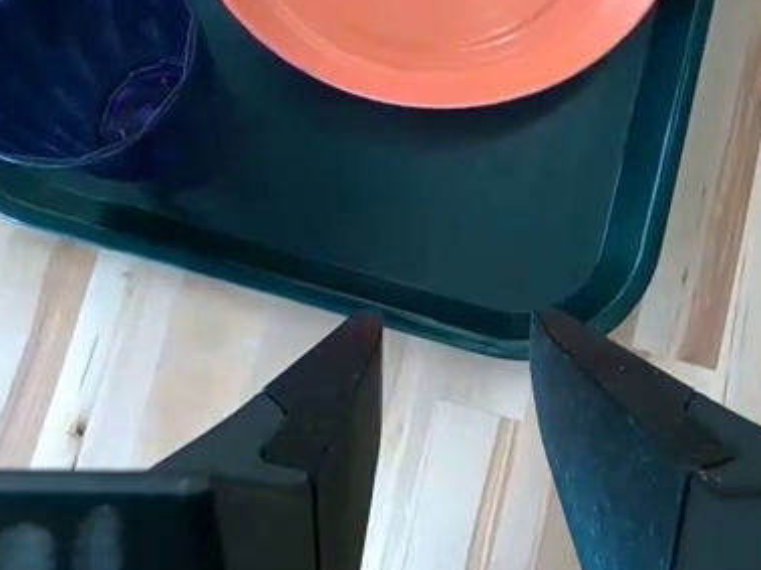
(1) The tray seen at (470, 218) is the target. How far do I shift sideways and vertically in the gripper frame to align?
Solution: 22 millimeters to the right, 52 millimeters down
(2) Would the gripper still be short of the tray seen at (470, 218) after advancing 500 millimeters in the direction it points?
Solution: No
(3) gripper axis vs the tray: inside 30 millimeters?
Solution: No
